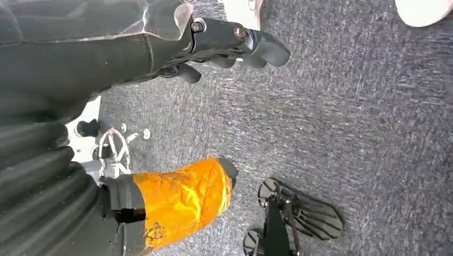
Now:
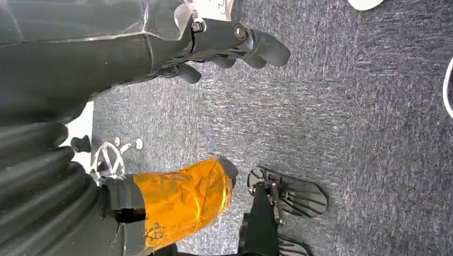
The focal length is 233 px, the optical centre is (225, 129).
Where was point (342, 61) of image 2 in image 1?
[381, 80]
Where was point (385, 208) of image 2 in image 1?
[407, 244]
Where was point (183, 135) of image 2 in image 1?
[194, 132]
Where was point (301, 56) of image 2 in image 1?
[334, 68]
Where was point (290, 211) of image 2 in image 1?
[301, 230]
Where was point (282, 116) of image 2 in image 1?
[305, 129]
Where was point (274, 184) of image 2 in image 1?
[288, 202]
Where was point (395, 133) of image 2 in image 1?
[430, 168]
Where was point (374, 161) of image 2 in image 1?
[402, 193]
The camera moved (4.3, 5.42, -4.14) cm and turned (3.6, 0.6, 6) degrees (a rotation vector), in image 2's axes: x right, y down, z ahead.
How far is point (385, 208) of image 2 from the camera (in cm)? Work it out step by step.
Match in image 1: (407, 244)
Lens distortion: small
With the camera's turn undone = (407, 244) rotated by (-3.6, -0.6, -6) degrees = (421, 241)
Parallax in x = 421 - 385 = 36 px
Pixels from centre = 421 - 225 = 196 px
Depth = (focal length · move right - pixels from centre · move ahead) / parallax = (233 · 4.3 - 196 · (-4.14)) / 36 = (1001.9 - (-811.44)) / 36 = 1813.34 / 36 = 50.4 cm
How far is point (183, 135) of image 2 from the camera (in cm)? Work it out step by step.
Match in image 1: (194, 132)
Lens distortion: small
With the camera's turn undone = (194, 132) rotated by (-3.6, -0.6, -6) degrees = (193, 150)
Parallax in y = 150 - 135 = 15 px
Pixels from centre = 150 - 129 = 21 px
Depth = (focal length · move down - pixels from centre · move ahead) / parallax = (233 · 5.42 - 21 · (-4.14)) / 15 = (1262.86 - (-86.94)) / 15 = 1349.8 / 15 = 90.0 cm
